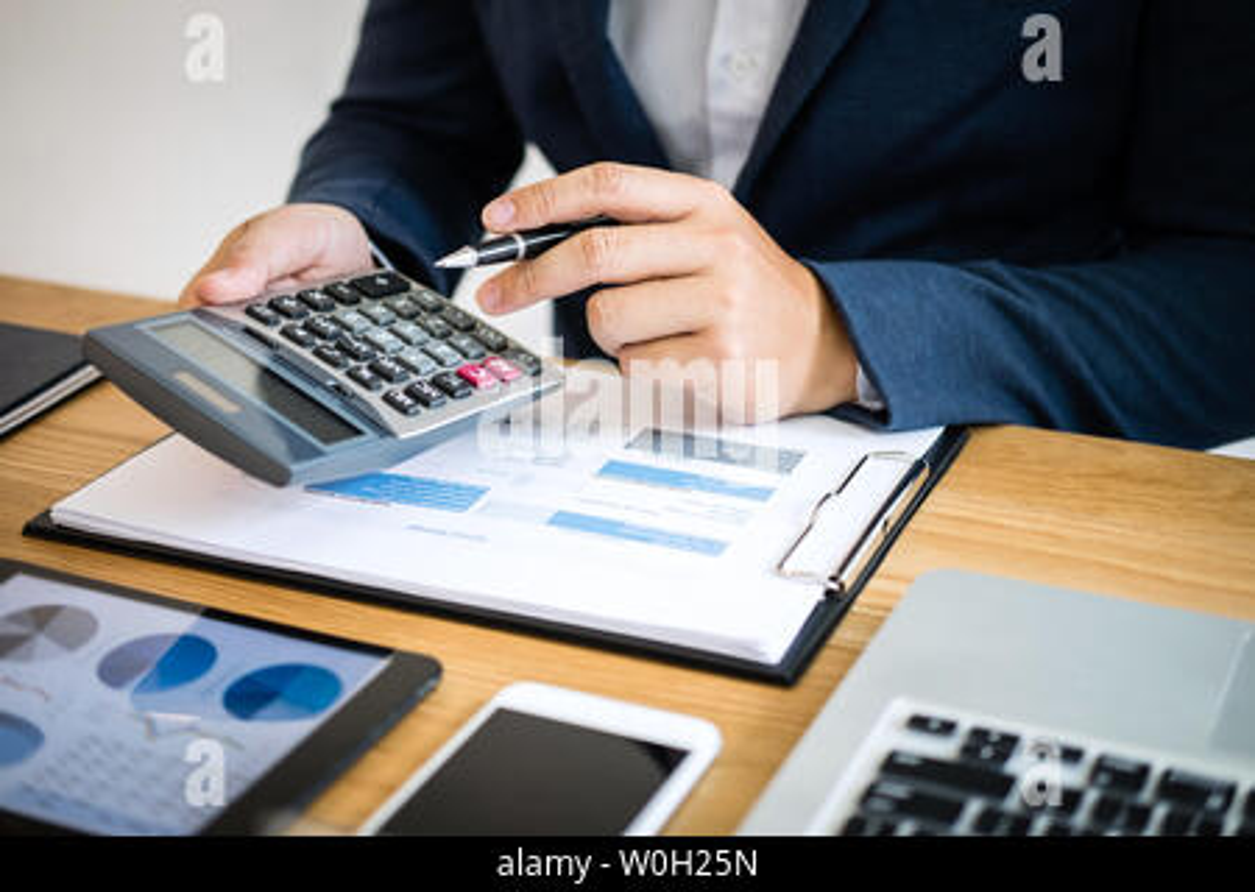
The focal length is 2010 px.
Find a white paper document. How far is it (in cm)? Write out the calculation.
Position in the image: (531, 519)
Edges: (54, 511), (924, 452)
Span in the image = √((924 − 54)² + (511 − 452)²) = 872 px
Real span ≈ 28.8 cm
Depth = focal length × real span / span in the image = 2010 × 28.8 / 872 = 66.4 cm
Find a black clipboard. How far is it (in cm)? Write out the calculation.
Position in the image: (634, 645)
Edges: (23, 528), (885, 553)
Span in the image = √((885 − 23)² + (553 − 528)²) = 862 px
Real span ≈ 27.6 cm
Depth = focal length × real span / span in the image = 2010 × 27.6 / 862 = 64.4 cm
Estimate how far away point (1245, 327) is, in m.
0.782
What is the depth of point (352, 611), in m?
0.626
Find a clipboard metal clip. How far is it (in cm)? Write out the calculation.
Position in the image: (854, 522)
Edges: (801, 581), (913, 455)
Span in the image = √((913 − 801)² + (581 − 455)²) = 169 px
Real span ≈ 5.5 cm
Depth = focal length × real span / span in the image = 2010 × 5.5 / 169 = 65.4 cm
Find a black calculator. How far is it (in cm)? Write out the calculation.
Position in the image: (324, 377)
Edges: (101, 372), (559, 372)
Span in the image = 559 − 101 = 458 px
Real span ≈ 15.8 cm
Depth = focal length × real span / span in the image = 2010 × 15.8 / 458 = 69.3 cm
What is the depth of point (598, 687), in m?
0.588
